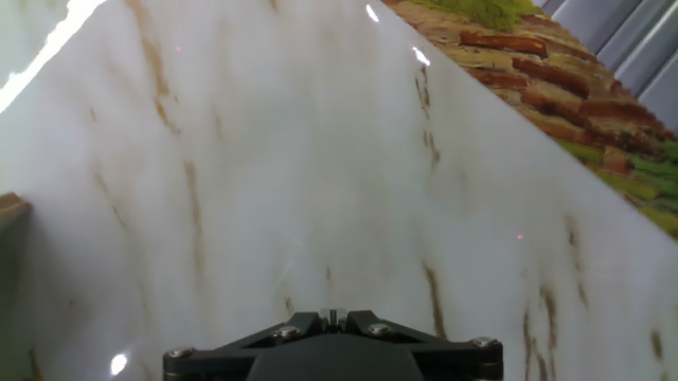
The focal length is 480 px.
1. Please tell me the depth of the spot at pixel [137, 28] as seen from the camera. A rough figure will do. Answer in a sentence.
The z-distance from the camera to the spot at pixel [137, 28] is 33 cm.
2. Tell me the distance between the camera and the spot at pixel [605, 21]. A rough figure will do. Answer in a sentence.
The camera depth at the spot at pixel [605, 21] is 32 cm.
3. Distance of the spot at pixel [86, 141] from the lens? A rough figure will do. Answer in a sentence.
The range from the camera to the spot at pixel [86, 141] is 33 cm.
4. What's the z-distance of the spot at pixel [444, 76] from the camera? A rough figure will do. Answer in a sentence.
In camera coordinates, the spot at pixel [444, 76] has a depth of 32 cm.
